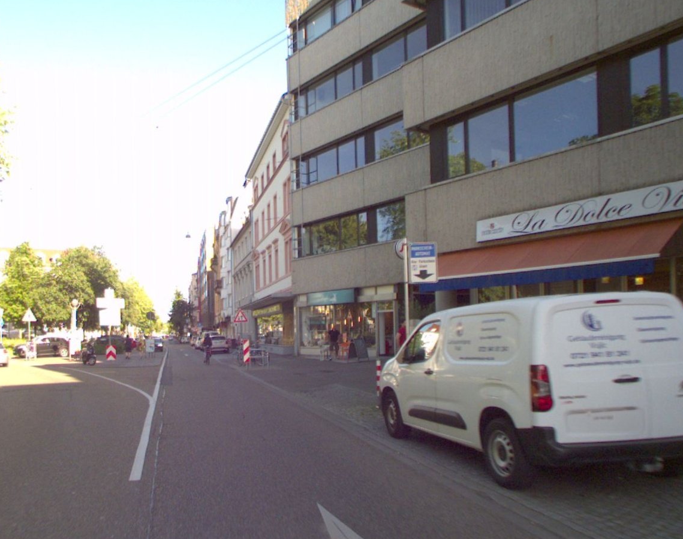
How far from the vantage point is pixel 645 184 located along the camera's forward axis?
14.3m

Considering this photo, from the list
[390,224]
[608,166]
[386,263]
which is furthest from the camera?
[390,224]

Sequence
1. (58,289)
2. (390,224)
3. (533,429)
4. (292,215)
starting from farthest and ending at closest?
(58,289)
(292,215)
(390,224)
(533,429)

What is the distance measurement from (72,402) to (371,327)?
19.8 meters

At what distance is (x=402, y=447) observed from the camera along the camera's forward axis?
771cm

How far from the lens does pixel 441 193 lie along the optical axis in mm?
17752

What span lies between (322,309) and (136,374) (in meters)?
15.5

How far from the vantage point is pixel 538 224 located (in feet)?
52.0

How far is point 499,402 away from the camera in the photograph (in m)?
6.04

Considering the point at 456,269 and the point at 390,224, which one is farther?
the point at 390,224

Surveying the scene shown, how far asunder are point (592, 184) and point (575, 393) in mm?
10416

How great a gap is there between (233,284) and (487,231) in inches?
2083

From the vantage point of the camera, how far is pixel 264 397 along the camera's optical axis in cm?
1326

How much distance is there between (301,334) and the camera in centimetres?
3425

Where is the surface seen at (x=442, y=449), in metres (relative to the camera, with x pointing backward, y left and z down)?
(-7.59, -1.19, 2.23)

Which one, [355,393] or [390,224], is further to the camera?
[390,224]

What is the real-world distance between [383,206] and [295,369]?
11.7 metres

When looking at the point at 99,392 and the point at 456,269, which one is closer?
the point at 99,392

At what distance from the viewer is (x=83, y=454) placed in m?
6.53

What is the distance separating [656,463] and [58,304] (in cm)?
4887

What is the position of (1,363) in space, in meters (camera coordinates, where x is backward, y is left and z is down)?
(-26.08, 17.07, 4.55)

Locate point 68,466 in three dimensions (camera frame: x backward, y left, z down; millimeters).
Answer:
(-5977, 3095, 2217)

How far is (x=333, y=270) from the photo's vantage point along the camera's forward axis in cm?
3182
